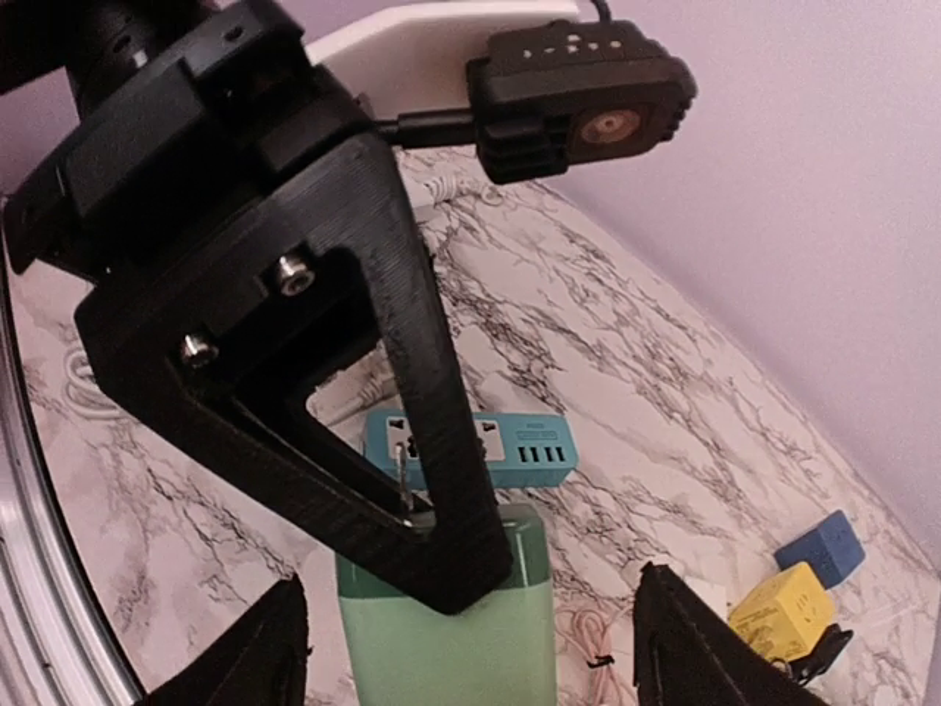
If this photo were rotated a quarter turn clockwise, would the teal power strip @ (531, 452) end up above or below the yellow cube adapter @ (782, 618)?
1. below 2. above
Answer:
2
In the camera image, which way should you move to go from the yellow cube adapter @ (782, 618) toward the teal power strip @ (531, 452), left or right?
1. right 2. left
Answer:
2
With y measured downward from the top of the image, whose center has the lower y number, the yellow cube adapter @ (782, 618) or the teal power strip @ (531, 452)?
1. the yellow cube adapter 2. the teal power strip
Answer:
2
